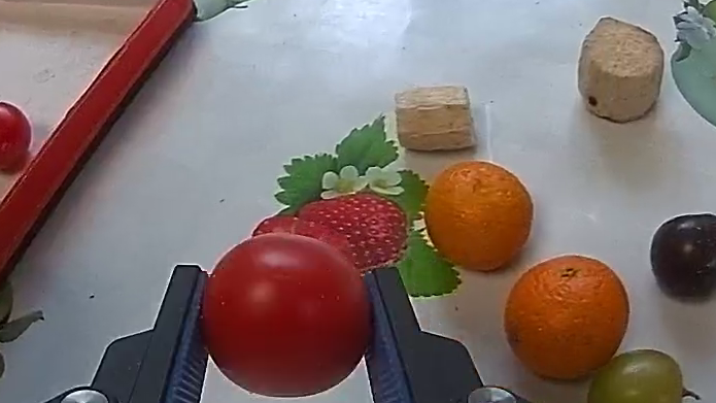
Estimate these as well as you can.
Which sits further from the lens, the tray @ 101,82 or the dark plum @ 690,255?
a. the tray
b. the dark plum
a
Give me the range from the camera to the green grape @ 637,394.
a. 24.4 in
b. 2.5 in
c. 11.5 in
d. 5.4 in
d
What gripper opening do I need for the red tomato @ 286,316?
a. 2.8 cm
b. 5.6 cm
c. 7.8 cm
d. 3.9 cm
a
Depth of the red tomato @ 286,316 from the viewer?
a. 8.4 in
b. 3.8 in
b
